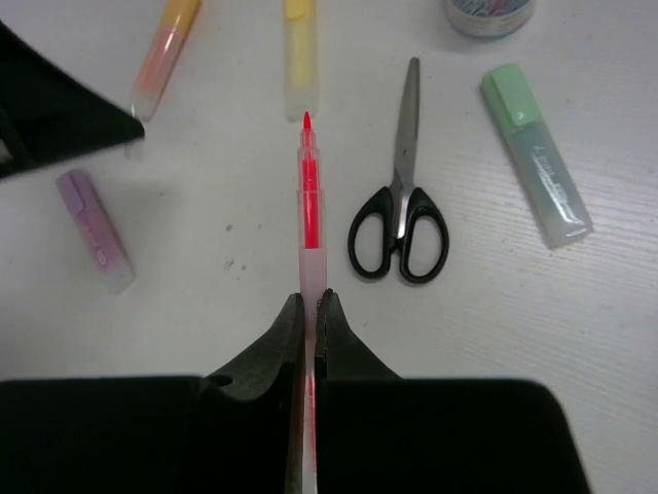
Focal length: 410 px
If a pointer landed on the black-handled scissors when it was meant for the orange highlighter at (177,21), which direction would correct it, right or left? left
If a robot asked for the item further left, in the camera's view, chose wrongly, which did it take, the black-handled scissors or the green highlighter at (560,213)? the green highlighter
If the gripper were lined up over the orange highlighter at (177,21) but meant to reach the green highlighter at (560,213), which way should it shift in the image, left or right? right
